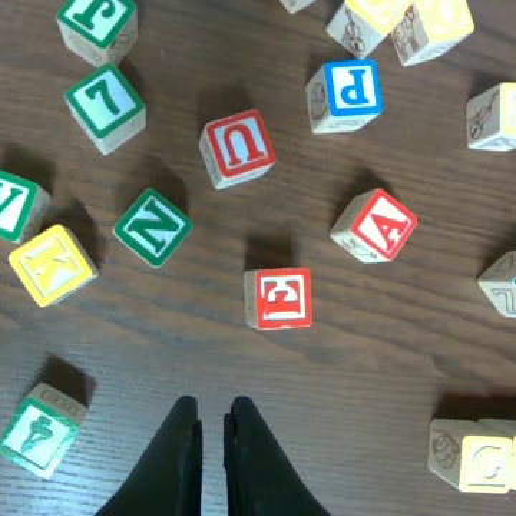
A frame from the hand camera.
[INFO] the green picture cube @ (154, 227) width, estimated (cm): 3.0
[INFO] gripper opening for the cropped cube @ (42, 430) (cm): 3.0
